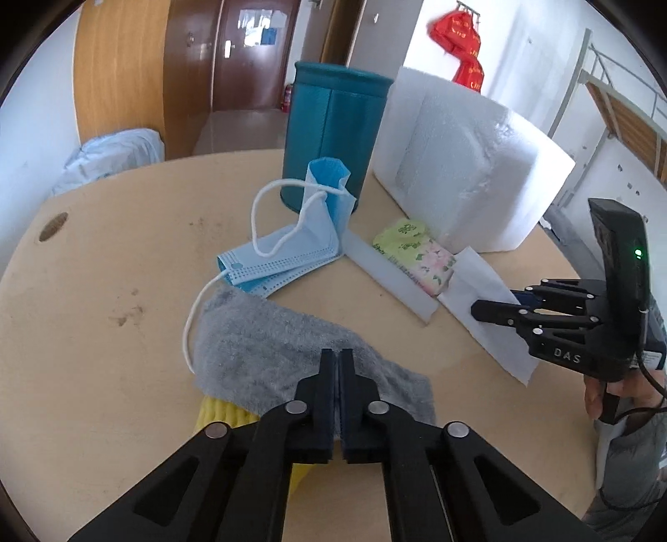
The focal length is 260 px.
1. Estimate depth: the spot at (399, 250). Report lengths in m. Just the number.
0.210
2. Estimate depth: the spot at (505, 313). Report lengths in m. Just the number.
0.160
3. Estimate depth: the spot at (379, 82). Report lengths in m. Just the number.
0.150
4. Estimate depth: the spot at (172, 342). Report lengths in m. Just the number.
0.139
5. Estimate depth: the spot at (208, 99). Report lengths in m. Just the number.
2.316
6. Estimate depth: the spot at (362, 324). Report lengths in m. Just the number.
0.177
